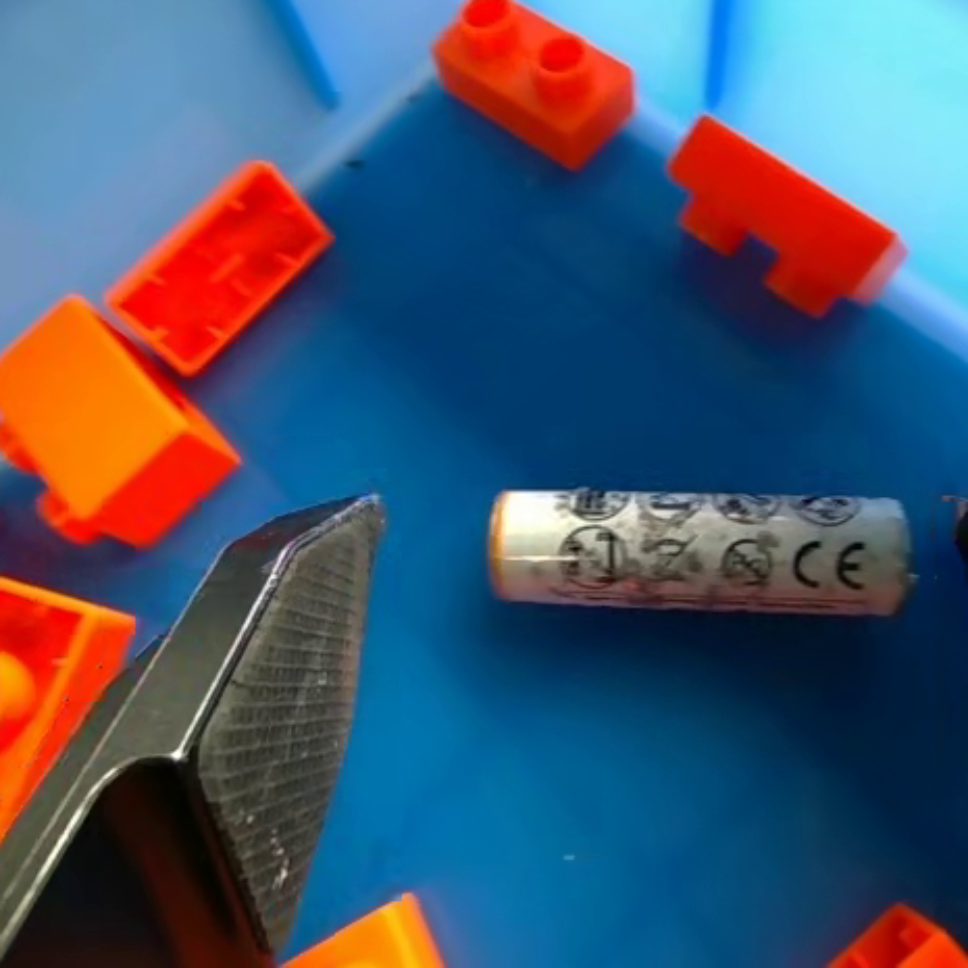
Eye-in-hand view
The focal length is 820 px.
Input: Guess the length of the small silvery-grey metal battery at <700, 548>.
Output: It's about 5.3 centimeters long.
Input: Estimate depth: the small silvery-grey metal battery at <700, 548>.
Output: I'd say 10.5 centimeters.
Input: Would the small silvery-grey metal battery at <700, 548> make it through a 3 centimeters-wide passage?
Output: Yes.
